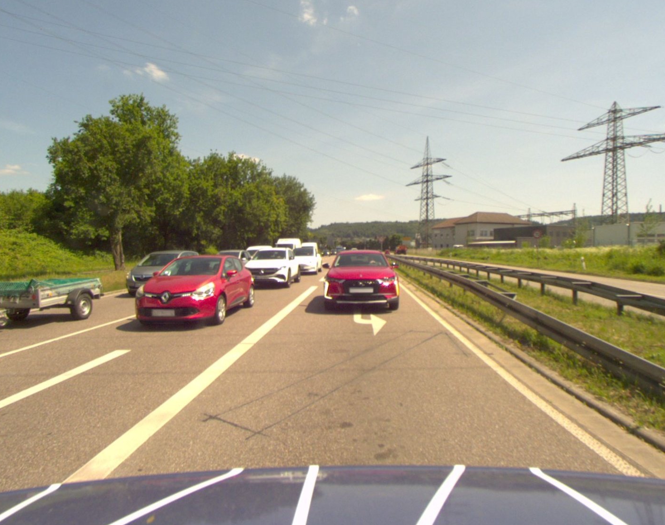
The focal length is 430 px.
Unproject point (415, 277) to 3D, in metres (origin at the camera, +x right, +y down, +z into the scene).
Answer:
(4.03, 0.71, 21.50)

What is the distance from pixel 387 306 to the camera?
1110cm

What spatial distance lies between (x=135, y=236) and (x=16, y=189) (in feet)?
30.0

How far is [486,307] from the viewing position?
30.2ft

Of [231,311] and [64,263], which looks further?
[64,263]

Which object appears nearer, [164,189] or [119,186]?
[119,186]

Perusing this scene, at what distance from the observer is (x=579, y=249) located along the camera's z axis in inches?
1666

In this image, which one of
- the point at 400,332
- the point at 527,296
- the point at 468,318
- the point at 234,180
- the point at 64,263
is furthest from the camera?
the point at 234,180

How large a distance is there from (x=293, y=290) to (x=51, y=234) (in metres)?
24.7

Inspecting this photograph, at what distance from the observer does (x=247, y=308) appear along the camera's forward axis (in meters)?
11.2

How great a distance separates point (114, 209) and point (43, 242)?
1371 cm

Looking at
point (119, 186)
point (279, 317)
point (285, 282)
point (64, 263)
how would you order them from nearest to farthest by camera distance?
point (279, 317)
point (285, 282)
point (119, 186)
point (64, 263)

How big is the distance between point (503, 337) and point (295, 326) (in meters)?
4.10

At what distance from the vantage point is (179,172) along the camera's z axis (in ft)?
112

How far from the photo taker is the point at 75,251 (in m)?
30.6

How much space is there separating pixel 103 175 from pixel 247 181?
23992mm

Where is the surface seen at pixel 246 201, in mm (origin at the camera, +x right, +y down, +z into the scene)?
(-7766, -5373, 37438)

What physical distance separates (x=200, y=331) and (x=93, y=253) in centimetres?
2829

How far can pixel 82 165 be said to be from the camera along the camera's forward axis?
1843 cm

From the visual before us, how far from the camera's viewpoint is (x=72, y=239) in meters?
30.7

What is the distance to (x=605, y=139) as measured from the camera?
67.7 meters

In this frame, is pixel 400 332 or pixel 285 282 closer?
pixel 400 332

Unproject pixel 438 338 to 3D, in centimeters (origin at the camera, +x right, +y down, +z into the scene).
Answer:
(188, 137, 798)
